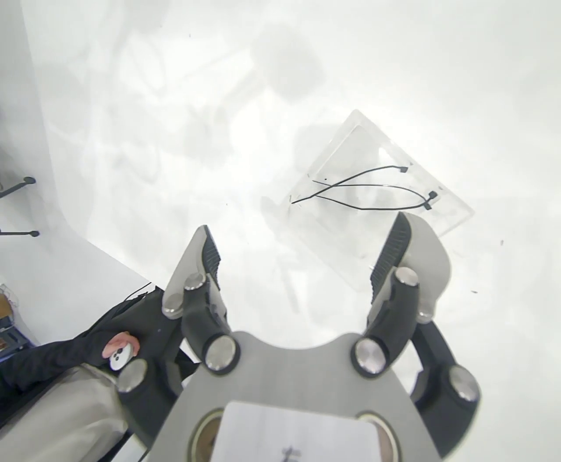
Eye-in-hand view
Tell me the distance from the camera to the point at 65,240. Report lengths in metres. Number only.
1.633
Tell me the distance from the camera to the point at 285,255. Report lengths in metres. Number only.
0.212
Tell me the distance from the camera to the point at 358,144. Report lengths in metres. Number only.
0.158
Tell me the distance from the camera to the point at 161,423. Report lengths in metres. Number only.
0.056
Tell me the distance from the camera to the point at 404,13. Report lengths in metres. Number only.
0.128
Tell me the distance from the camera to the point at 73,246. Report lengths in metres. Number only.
1.637
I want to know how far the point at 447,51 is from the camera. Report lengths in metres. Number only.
0.127
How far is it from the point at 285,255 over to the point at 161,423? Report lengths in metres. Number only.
0.159
